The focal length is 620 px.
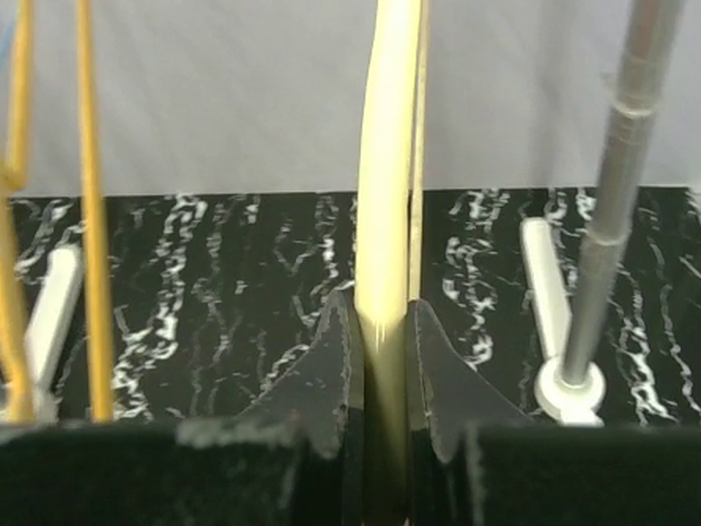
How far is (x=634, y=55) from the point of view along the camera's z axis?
0.249 meters

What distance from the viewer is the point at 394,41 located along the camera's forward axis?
14.9 cm

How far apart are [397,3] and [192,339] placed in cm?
54.6

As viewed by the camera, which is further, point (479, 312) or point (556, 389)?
point (479, 312)

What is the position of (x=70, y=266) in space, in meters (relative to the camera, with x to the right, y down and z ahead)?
(-0.305, 0.004, 0.695)

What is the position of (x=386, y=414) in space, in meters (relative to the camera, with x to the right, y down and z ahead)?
(0.007, 0.028, 0.115)

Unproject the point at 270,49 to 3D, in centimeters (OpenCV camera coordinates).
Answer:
(-7.4, -19.8, 57.0)

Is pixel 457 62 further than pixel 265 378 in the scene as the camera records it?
No

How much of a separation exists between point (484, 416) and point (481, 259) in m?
0.594

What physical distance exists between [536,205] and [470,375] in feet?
2.074

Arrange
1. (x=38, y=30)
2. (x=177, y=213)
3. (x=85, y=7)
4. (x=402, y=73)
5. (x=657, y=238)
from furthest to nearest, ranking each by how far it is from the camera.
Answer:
(x=177, y=213) → (x=657, y=238) → (x=38, y=30) → (x=85, y=7) → (x=402, y=73)

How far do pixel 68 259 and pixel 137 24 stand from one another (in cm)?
28.1

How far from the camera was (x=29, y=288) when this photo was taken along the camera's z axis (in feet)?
2.340

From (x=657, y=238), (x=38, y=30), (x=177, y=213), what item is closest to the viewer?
(x=38, y=30)

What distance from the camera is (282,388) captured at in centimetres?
9.3

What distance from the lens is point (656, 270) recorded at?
0.627 m

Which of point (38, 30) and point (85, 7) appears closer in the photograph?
point (85, 7)

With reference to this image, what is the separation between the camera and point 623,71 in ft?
0.855

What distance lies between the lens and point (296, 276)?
0.678m

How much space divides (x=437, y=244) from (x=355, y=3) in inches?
10.70

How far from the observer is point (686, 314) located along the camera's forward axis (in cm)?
59.5

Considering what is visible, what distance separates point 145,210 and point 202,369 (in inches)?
9.15

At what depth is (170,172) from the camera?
73.1 cm
